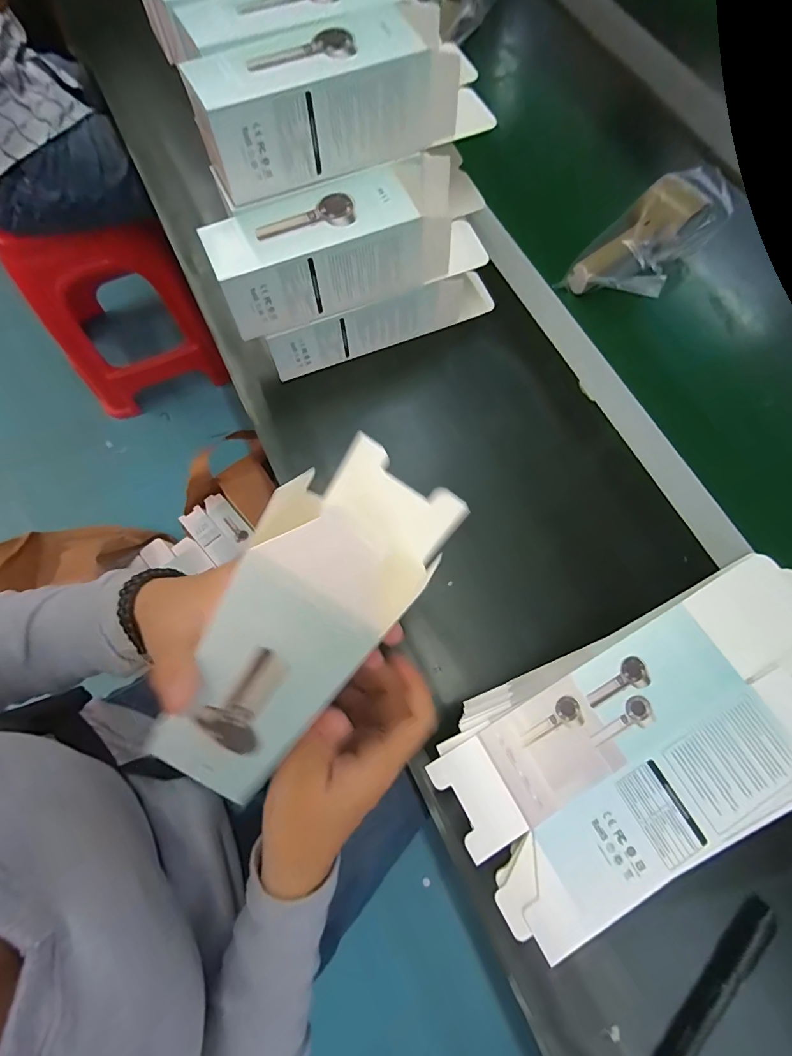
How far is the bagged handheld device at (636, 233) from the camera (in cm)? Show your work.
Edges: (579, 295), (710, 165)
Physical size: about 19.3 cm
Size in pixels = sqrt((710 - 579)^2 + (295 - 165)^2) = 185 px
Focal length: about 430 px
Depth = focal length * physical size / size in pixels = 430 * 19.3 / 185 = 44.9 cm
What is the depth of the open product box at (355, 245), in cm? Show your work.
Edges: (217, 279), (479, 196)
Physical size: about 22.7 cm
Size in pixels = sqrt((479 - 217)^2 + (279 - 196)^2) = 275 px
Depth = focal length * physical size / size in pixels = 430 * 22.7 / 275 = 35.5 cm
